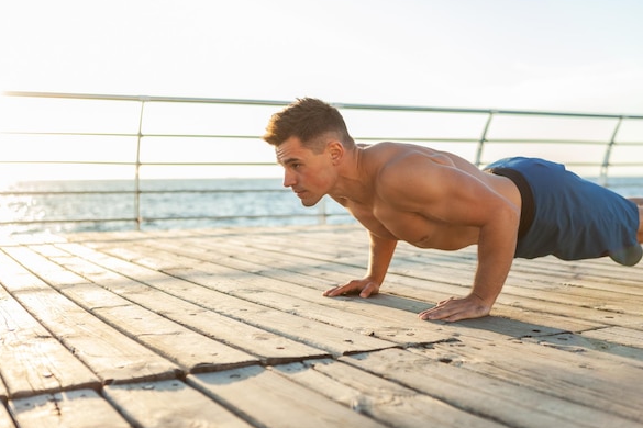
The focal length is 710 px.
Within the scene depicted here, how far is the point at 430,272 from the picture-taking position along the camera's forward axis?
11.4 feet

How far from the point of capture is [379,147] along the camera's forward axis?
2.60 meters

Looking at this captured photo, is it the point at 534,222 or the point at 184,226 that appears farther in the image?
the point at 184,226

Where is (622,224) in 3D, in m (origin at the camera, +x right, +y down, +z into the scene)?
(1.24, 0.04, 2.93)

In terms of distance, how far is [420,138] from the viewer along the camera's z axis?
6439mm

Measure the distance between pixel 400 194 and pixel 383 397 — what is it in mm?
1105

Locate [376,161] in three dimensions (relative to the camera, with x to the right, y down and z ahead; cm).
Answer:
(20, -19, 255)

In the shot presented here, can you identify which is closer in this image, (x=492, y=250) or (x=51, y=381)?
(x=51, y=381)

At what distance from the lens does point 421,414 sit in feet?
4.32

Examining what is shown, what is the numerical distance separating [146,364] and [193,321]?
582 millimetres

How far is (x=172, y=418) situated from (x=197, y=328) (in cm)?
82

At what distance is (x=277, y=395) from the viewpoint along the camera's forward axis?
1.43 metres

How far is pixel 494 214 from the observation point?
235 centimetres

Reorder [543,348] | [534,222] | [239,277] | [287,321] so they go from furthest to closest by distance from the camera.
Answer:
[239,277] → [534,222] → [287,321] → [543,348]

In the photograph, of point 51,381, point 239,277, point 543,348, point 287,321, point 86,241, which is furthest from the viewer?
point 86,241

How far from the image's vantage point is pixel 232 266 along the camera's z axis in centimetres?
374

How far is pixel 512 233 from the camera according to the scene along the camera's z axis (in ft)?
7.82

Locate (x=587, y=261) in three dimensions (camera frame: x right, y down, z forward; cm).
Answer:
(148, 27, 396)

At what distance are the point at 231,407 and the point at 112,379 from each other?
33cm

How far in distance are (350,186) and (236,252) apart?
189 cm

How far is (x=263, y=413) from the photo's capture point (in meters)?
1.32

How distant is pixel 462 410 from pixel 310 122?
1.39 metres
